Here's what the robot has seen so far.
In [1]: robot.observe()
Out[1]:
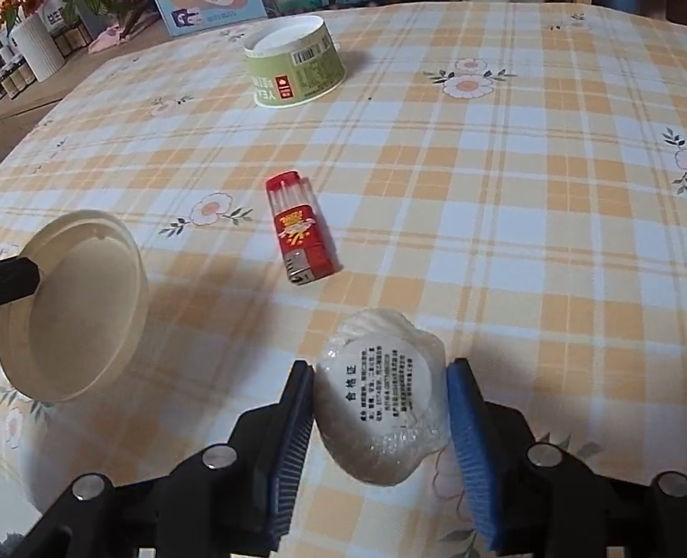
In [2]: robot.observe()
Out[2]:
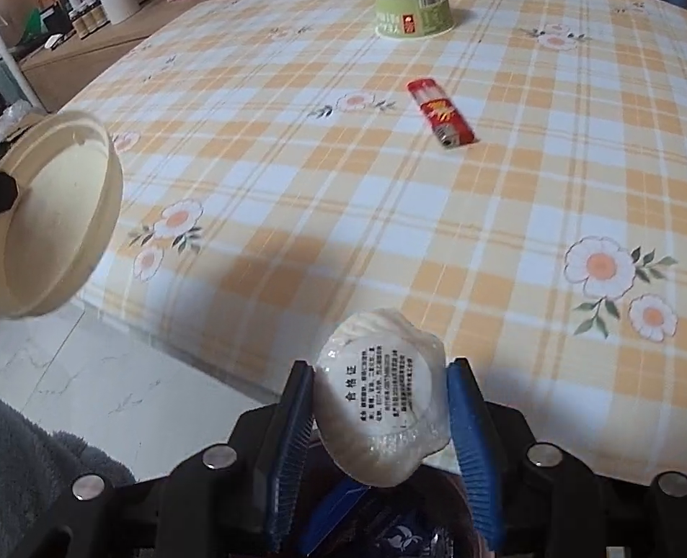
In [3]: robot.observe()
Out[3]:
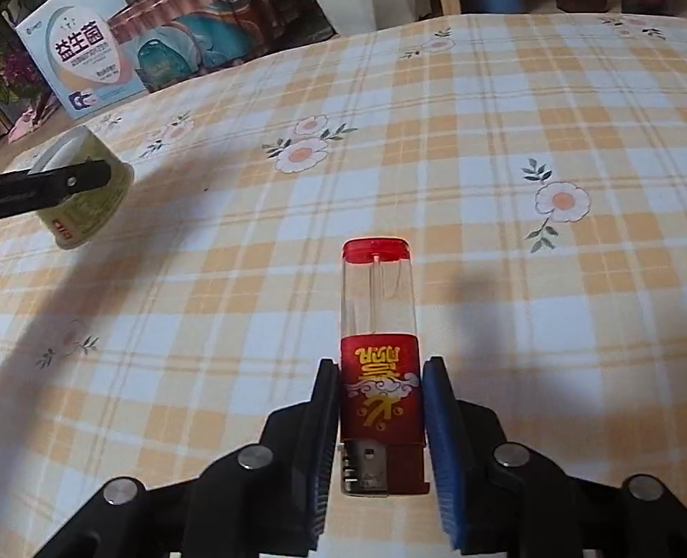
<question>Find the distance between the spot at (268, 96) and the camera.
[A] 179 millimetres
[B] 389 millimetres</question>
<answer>B</answer>
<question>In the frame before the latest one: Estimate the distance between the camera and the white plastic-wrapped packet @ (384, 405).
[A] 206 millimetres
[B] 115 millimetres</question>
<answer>B</answer>
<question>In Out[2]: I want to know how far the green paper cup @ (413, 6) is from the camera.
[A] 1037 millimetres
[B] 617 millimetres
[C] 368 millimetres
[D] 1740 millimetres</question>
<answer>C</answer>
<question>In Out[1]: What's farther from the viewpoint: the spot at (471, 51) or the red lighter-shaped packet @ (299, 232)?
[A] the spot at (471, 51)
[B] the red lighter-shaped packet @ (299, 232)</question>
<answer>A</answer>
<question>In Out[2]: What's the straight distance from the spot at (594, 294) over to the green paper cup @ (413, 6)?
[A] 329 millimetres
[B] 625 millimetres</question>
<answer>A</answer>
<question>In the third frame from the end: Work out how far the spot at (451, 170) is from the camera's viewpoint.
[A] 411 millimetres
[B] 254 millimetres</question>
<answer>B</answer>
